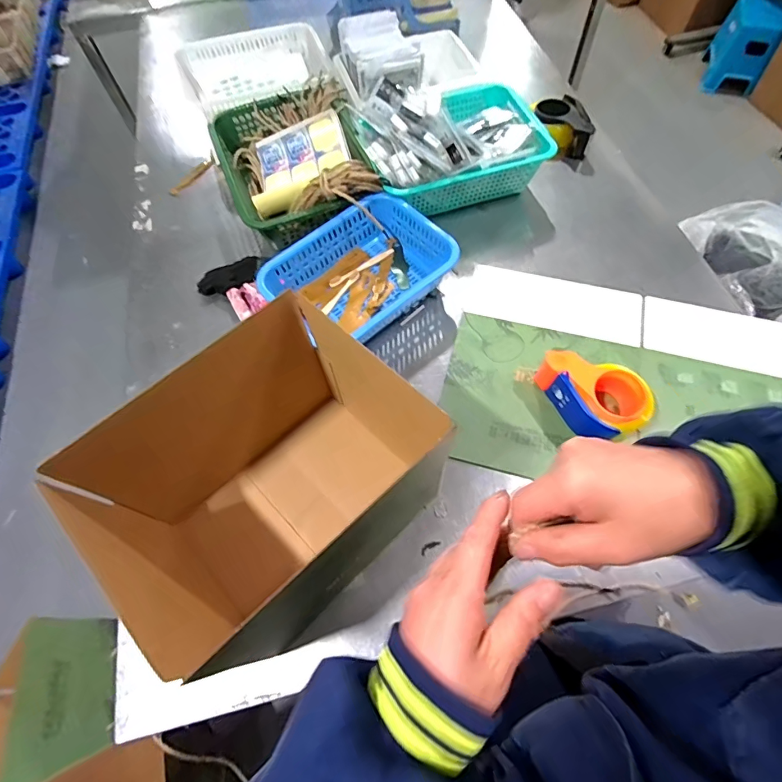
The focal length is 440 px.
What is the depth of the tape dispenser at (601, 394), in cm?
67.4
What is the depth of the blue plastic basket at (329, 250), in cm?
79.2
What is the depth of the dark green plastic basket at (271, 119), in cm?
89.7
